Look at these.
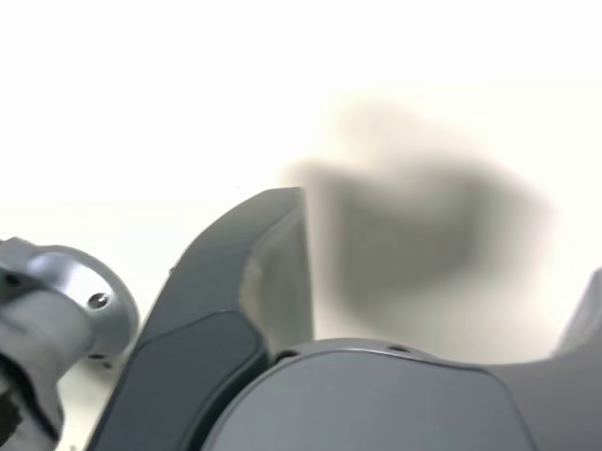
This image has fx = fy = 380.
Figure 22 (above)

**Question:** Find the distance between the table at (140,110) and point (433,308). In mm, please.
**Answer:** Around 221 mm, point to point.

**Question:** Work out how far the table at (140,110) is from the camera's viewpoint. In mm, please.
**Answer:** The table at (140,110) sits about 224 mm away.

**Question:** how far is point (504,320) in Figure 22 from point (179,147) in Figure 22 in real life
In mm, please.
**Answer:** That's roughly 232 mm.

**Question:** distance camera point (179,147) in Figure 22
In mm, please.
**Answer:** I'd estimate 229 mm.

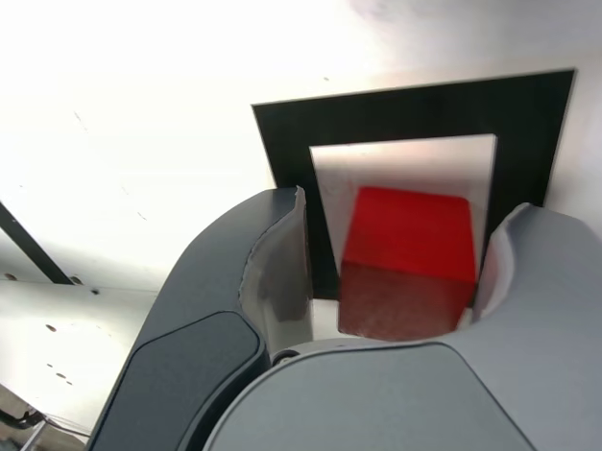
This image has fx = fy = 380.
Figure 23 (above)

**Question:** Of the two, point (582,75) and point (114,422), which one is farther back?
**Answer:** The farther one is point (582,75).

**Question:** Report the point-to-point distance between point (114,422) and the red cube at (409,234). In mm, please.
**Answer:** 93 mm or so.

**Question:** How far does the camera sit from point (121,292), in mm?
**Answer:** I'd say 243 mm.

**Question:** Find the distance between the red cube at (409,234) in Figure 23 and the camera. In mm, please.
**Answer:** It's about 120 mm away.

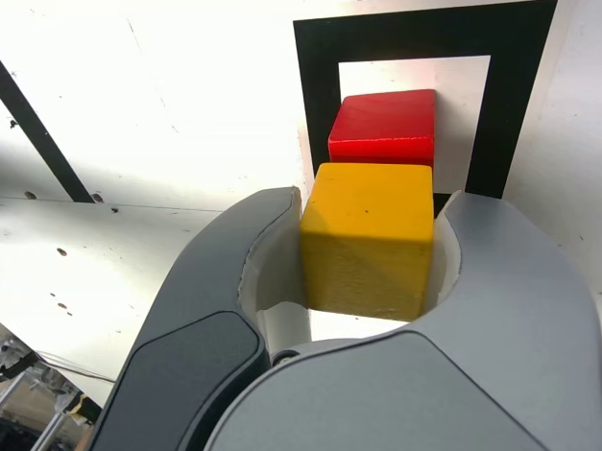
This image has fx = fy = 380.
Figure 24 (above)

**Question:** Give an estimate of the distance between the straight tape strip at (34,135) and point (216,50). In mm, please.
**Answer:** Looks like 152 mm.

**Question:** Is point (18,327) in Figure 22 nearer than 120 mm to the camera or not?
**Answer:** Nope

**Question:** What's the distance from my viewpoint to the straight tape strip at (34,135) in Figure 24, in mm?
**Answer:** Its depth is about 241 mm.

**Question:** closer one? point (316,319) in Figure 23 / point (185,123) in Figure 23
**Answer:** It looks like point (185,123) in Figure 23 is nearer.

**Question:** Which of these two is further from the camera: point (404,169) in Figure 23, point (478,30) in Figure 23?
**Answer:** Point (404,169) in Figure 23 is the more distant one.

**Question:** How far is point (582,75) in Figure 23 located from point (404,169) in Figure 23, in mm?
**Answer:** Roughly 55 mm in a straight line.

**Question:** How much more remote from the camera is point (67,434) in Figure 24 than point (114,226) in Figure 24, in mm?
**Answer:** The gap is 3160 mm.

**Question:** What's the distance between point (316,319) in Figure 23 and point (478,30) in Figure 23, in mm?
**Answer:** About 155 mm apart.

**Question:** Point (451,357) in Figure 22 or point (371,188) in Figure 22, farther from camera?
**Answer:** I think point (451,357) in Figure 22.

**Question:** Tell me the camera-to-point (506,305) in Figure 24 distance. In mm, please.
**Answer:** Around 65 mm.

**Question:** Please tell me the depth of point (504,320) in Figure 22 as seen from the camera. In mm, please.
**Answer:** Around 238 mm.

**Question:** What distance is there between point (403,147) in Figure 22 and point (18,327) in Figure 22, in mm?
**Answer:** About 264 mm.

